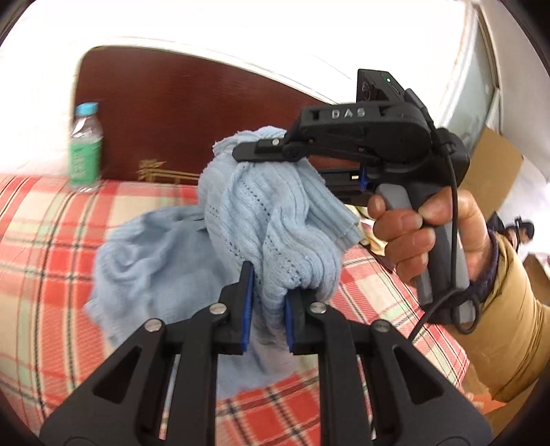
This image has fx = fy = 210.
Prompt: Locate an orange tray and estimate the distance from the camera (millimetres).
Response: No orange tray in view.

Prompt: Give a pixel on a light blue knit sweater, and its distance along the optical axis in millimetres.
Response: (261, 220), 120 mm

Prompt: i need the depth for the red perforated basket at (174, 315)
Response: Not in view.

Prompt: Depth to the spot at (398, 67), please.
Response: 410 mm.

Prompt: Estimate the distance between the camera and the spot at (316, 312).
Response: 74 mm.

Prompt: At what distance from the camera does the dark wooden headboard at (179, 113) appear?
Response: 293 mm.

